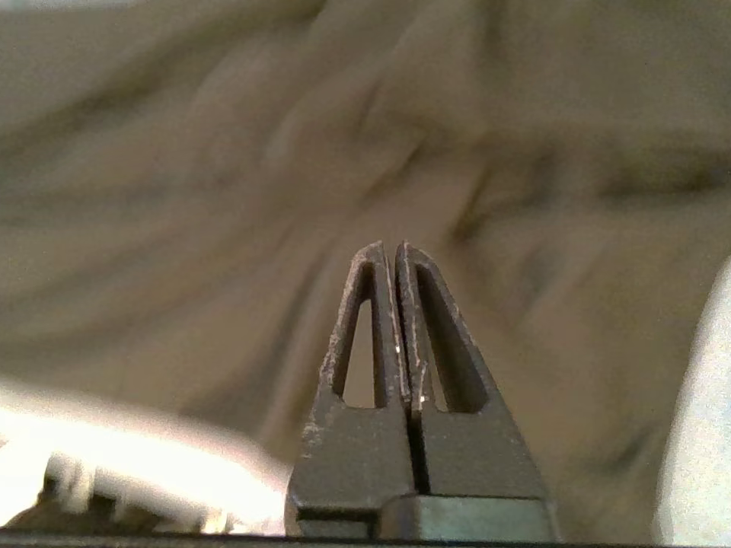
* **3D dist the garment near column 163, row 191 to the surface at column 665, row 44:** 27.8 cm
* **3D dist the surface at column 196, row 200 to the surface at column 717, row 115:** 27.3 cm
* **lens-to-surface at column 295, row 218 distance:** 27.1 cm
* **sensor-to-garment near column 163, row 191 distance:** 28.2 cm
* **the surface at column 717, row 115-to-surface at column 104, row 268 depth gap:** 4.3 cm
* **the surface at column 586, row 160 → the surface at column 143, row 176 length:** 24.4 cm
* **the surface at column 665, row 44 z-depth:** 25.1 cm
* **the surface at column 143, row 176 distance from viewpoint:** 28.4 cm
